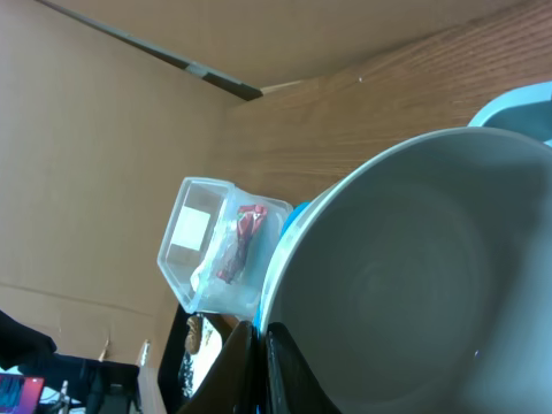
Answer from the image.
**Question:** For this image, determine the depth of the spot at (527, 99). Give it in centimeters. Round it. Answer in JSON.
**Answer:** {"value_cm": 18}

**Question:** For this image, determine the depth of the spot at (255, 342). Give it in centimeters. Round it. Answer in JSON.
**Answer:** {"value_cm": 9}

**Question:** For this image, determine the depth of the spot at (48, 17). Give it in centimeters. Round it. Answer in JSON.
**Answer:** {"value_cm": 85}

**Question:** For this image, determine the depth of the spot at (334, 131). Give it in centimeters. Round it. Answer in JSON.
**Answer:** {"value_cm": 52}

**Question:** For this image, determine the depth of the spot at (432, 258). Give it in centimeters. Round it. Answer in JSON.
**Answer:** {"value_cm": 14}

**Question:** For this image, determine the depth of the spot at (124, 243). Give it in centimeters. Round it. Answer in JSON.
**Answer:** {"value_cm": 100}

